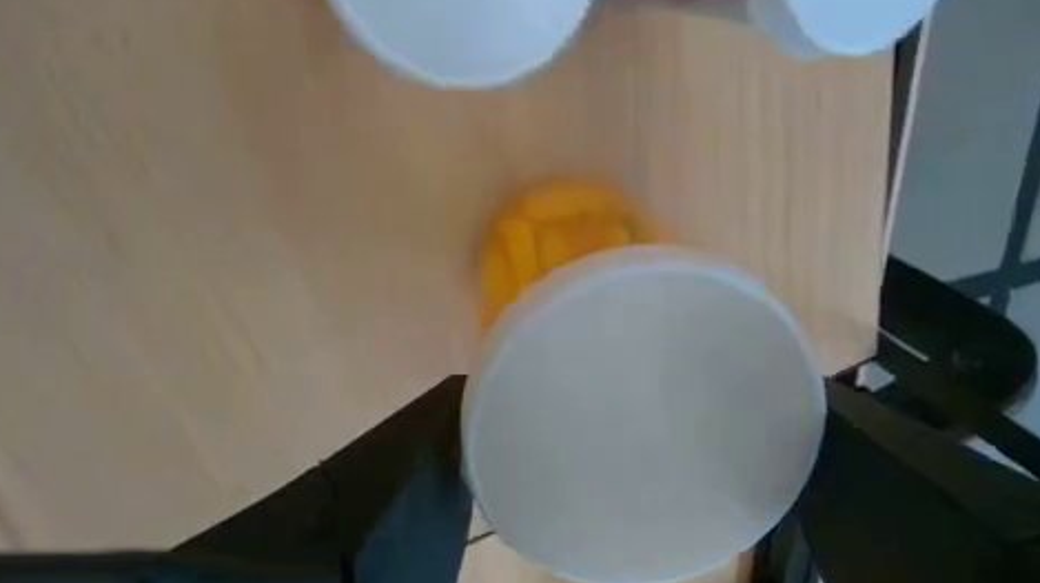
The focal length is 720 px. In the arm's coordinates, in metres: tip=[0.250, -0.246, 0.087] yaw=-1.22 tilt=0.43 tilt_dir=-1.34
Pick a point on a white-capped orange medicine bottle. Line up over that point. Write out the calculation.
White-capped orange medicine bottle: pixel (644, 422)
Going straight down, the gripper lands at: (628, 402)
Offset right in the picture ≈ -0.009 m (measured parallel to the ground, though from here the point appears right of the landing spot)
Offset up in the picture ≈ 0.011 m (measured parallel to the ground, though from here the point appears below the landing spot)
Picture right, in the arm's axes = (cos(yaw), sin(yaw)) = (cos(-1.22), sin(-1.22)) = (0.344, -0.939)
Picture up, in the arm's axes = (-sin(yaw), cos(yaw)) = (0.939, 0.344)
Move = offset right × picture right + offset up × picture up = -0.009 × (0.344, -0.939) + 0.011 × (0.939, 0.344) = (0.007, 0.012) m
New position = tip + move = (0.250, -0.246) + (0.007, 0.012) = (0.257, -0.234) m
Distance to move = √(0.007² + 0.012²) = 0.014 m
Lined up before the move (within 0.02 m)? 0.014 < 0.02, so yes
